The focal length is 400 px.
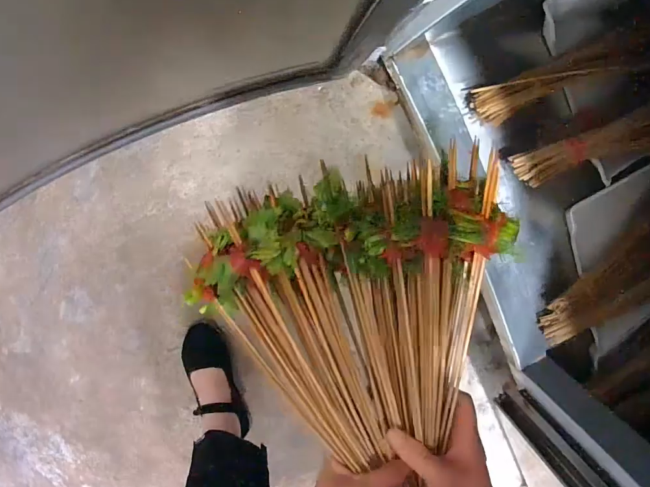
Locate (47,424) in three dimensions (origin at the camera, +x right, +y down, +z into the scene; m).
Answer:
(-0.661, 0.381, 0.681)

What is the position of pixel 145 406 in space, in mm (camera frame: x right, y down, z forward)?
(-377, 315, 706)

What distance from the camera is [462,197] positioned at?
276 millimetres

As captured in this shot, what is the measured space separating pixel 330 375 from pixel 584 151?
0.41 metres

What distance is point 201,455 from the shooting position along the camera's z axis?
1.758ft

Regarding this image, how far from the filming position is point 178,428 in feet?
2.35

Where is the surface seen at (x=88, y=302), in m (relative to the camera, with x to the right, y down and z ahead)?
(-0.472, 0.103, 0.683)

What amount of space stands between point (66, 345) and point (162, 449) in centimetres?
29.8

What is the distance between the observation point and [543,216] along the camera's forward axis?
0.53 metres

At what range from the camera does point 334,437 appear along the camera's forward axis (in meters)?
0.29

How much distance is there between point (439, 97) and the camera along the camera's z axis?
442 millimetres

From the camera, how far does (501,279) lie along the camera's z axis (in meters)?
0.53

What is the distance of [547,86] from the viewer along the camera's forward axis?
0.40 metres

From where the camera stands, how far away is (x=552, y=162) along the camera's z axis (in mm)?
422
